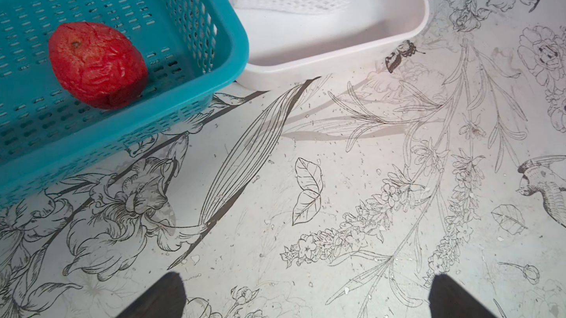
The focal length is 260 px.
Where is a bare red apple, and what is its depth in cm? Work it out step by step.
Position in the image: (98, 66)
Edges: (78, 100), (114, 29)
Apparent size = √((114 − 78)² + (100 − 29)²) = 80 px
Physical size ≈ 6.4 cm
Depth = focal length × physical size ÷ apparent size = 260 × 6.4 ÷ 80 = 20.8 cm
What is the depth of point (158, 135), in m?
0.266
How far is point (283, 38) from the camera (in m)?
0.323
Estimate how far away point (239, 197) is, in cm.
26.5
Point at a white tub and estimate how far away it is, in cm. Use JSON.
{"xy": [414, 31], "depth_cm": 28.3}
